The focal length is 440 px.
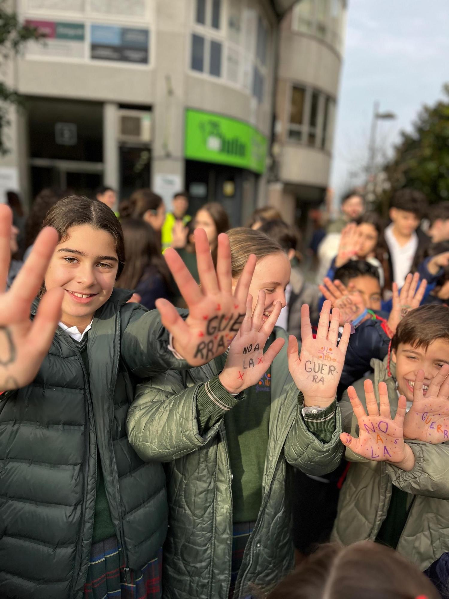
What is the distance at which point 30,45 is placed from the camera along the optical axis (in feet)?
34.0

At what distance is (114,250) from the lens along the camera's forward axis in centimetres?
135

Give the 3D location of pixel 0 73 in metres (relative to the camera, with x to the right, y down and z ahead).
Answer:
(-5.17, -5.21, 10.11)

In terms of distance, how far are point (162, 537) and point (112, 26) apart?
1184 centimetres

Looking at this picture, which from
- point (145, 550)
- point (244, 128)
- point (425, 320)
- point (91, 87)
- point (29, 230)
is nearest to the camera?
point (145, 550)

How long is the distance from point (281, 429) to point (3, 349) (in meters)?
0.91

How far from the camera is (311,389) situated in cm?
132

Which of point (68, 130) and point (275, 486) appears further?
point (68, 130)

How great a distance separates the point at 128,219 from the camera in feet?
10.7

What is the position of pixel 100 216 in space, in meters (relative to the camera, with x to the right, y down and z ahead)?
(-0.37, -0.25, 1.32)

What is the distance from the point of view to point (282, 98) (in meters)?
16.2

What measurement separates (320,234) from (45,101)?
25.5 ft

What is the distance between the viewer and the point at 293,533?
7.06 ft

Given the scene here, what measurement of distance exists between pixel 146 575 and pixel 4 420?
0.72 metres

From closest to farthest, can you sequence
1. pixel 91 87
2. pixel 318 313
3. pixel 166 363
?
pixel 166 363 → pixel 318 313 → pixel 91 87

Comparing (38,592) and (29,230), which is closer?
(38,592)

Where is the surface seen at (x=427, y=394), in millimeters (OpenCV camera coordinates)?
(657, 308, 1419)

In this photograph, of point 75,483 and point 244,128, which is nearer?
point 75,483

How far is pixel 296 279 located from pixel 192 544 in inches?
81.3

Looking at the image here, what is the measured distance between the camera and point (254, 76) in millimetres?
13398

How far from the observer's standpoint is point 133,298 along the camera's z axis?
217 centimetres

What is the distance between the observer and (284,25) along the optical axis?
1599cm

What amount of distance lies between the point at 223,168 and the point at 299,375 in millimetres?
13017
